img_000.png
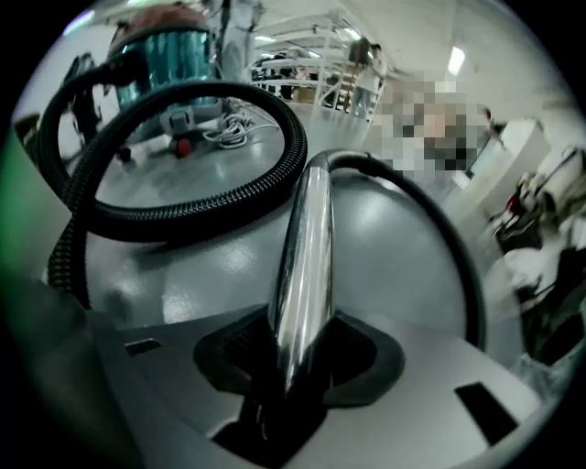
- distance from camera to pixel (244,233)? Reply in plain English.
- From where the picture was taken, pixel (244,233) is about 16.2 centimeters away.
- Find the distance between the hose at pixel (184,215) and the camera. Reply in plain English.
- From where the picture was taken, the hose at pixel (184,215) is about 12.6 centimeters away.
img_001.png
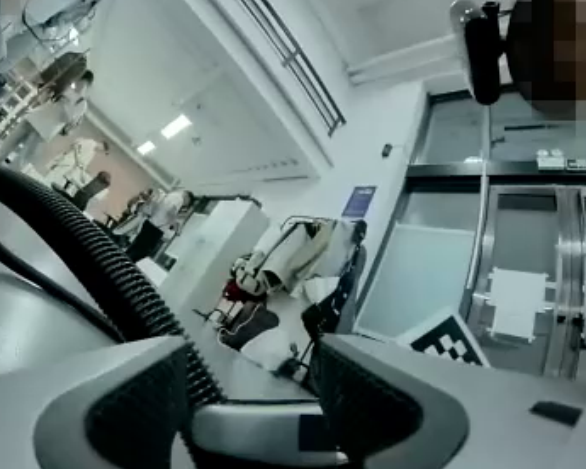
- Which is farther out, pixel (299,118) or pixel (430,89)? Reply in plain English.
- Seen from the camera, of pixel (299,118) and pixel (430,89) the further one is pixel (430,89).
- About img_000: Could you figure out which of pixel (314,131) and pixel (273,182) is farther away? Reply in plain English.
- Seen from the camera, of pixel (314,131) and pixel (273,182) the further one is pixel (314,131).
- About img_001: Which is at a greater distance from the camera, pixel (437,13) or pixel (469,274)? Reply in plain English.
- Checking pixel (437,13) against pixel (469,274), the farther from the camera turns out to be pixel (437,13).
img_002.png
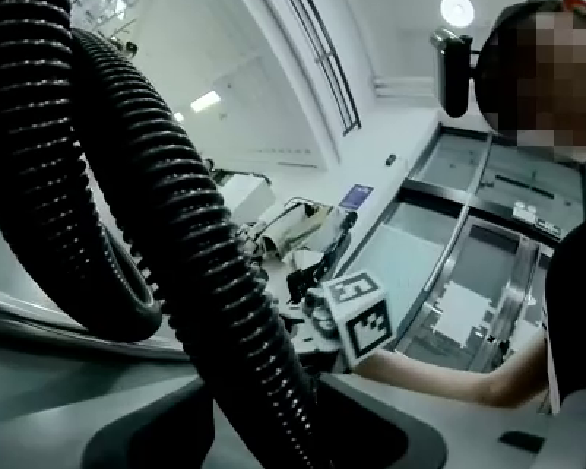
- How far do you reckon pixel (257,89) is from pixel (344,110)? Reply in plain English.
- Pixel (344,110) lies at a distance from pixel (257,89) of about 147.3 centimeters.
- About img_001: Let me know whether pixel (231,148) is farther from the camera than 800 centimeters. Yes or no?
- no
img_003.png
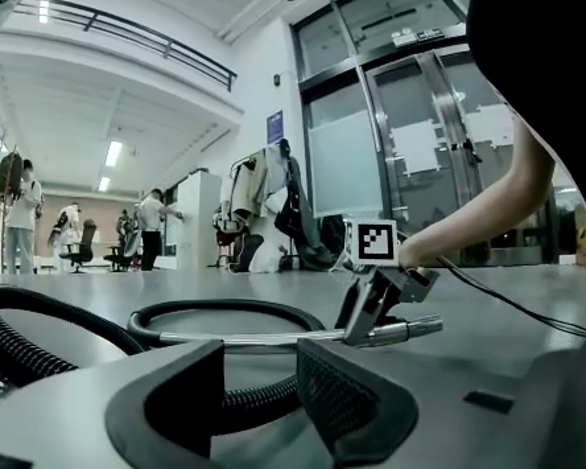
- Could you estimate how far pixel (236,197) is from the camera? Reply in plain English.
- The distance between the lens and pixel (236,197) is 220.0 centimeters.
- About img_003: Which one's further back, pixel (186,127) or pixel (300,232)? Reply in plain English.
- Comparing how far pixel (186,127) and pixel (300,232) are from the camera, the farther is pixel (186,127).
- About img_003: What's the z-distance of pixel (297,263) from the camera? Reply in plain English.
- The camera sees pixel (297,263) at a depth of 229.4 centimeters.
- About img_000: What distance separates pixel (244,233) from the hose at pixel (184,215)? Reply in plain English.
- The real-world distance between pixel (244,233) and the hose at pixel (184,215) is approximately 7.1 centimeters.
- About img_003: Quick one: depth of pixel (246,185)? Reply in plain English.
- The distance between the camera and pixel (246,185) comes out to 221.8 centimeters.
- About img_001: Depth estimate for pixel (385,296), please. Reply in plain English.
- Measured from the camera, pixel (385,296) is 251.6 centimeters away.
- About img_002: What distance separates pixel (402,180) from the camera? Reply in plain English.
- Pixel (402,180) lies at roughly 307.4 centimeters from the camera.
